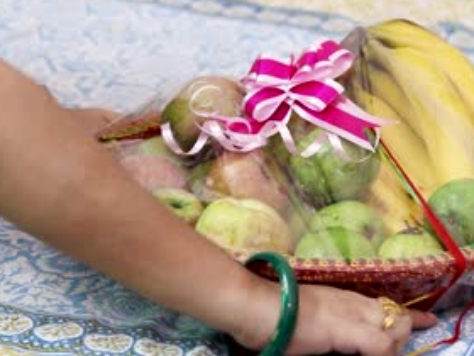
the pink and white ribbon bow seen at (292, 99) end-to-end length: 0.18 metres.
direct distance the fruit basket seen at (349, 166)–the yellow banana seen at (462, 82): 0.18 metres.
